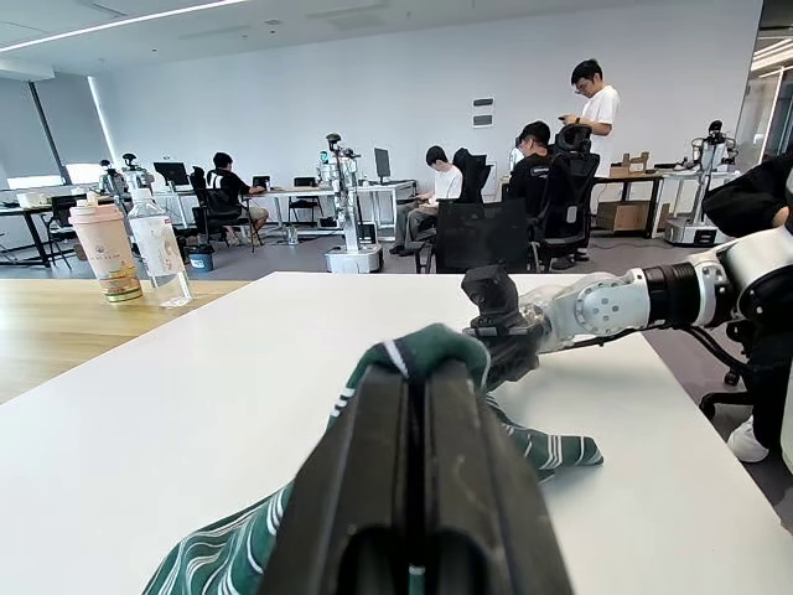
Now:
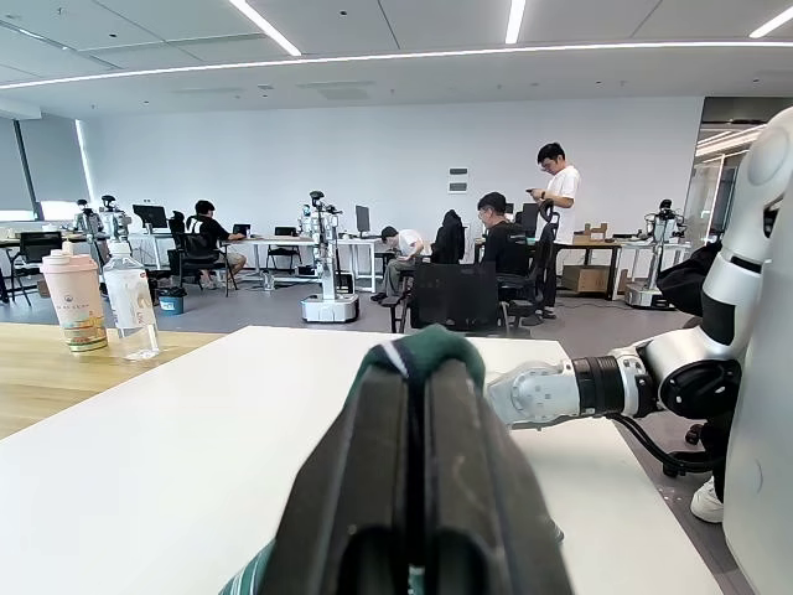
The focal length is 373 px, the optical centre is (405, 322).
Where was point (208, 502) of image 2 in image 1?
[249, 429]
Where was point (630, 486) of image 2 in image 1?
[675, 410]
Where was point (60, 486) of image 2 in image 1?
[109, 419]
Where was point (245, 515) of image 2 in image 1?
[285, 440]
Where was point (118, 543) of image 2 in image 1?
[167, 467]
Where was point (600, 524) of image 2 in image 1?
[643, 446]
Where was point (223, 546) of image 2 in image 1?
[266, 467]
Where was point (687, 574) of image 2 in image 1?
[737, 493]
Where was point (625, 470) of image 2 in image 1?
[669, 395]
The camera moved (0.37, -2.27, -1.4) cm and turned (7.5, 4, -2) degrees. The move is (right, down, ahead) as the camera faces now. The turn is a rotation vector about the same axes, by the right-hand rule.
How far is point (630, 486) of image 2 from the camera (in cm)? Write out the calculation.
Match in image 1: (675, 410)
Lens distortion: small
With the camera's turn undone = (675, 410) rotated by (-7.5, -4, 2) degrees = (643, 467)
Parallax in y = 467 - 486 = -19 px
Pixels from centre = 467 - 322 = 145 px
Depth = (focal length * move down - pixels from centre * move ahead) / parallax = (373 * (-2.27) - 145 * (-1.4)) / (-19) = (-846.71 - (-203)) / (-19) = -643.71 / (-19) = 33.9 cm
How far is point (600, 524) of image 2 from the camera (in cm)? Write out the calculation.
Match in image 1: (643, 446)
Lens distortion: small
With the camera's turn undone = (643, 446) rotated by (-7.5, -4, 2) degrees = (614, 505)
Parallax in y = 505 - 524 = -19 px
Pixels from centre = 505 - 322 = 183 px
Depth = (focal length * move down - pixels from centre * move ahead) / parallax = (373 * (-2.27) - 183 * (-1.4)) / (-19) = (-846.71 - (-256.2)) / (-19) = -590.51 / (-19) = 31.1 cm
